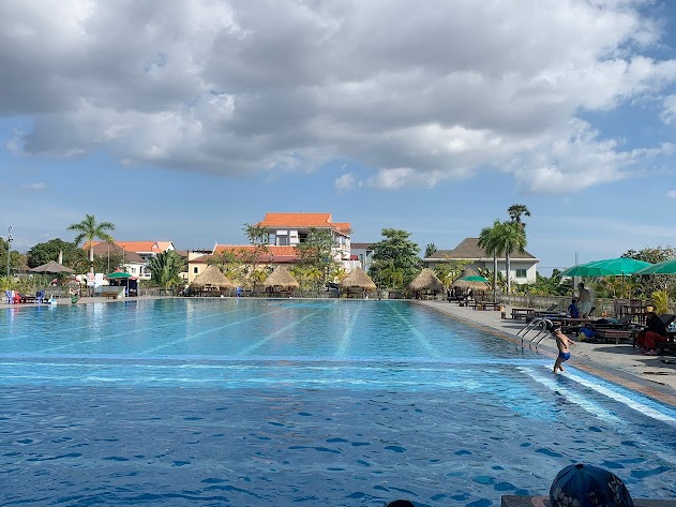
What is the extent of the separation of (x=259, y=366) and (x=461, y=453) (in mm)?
7272

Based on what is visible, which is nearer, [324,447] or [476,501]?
[476,501]

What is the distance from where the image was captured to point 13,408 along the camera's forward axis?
930 cm

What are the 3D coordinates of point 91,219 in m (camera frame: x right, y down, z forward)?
(-30.66, -4.23, 80.71)

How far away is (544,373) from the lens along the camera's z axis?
12.1 metres

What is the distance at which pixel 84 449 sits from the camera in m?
7.06

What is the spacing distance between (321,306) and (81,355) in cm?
2849

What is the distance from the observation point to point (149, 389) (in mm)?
10733

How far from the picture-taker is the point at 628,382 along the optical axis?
10182 millimetres

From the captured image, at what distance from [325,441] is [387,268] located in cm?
6529

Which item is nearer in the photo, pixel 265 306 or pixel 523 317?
pixel 523 317

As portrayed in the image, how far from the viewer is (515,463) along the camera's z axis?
6.46 m

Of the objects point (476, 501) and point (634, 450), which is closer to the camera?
point (476, 501)

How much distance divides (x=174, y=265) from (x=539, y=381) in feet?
210

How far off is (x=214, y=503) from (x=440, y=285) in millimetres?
51566

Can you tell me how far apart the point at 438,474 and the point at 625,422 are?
3331mm

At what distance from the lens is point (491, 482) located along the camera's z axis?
231 inches

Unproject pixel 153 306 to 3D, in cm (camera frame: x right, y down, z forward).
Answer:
(-1179, 339, 4121)

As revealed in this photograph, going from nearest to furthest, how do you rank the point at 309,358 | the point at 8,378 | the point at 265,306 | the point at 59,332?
the point at 8,378
the point at 309,358
the point at 59,332
the point at 265,306

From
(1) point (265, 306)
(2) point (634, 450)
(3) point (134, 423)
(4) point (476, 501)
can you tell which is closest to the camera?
(4) point (476, 501)

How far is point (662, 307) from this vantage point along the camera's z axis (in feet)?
70.5

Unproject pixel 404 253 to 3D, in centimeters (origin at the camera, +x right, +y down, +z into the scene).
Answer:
(840, 3, 7916)

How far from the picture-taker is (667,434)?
7254 mm
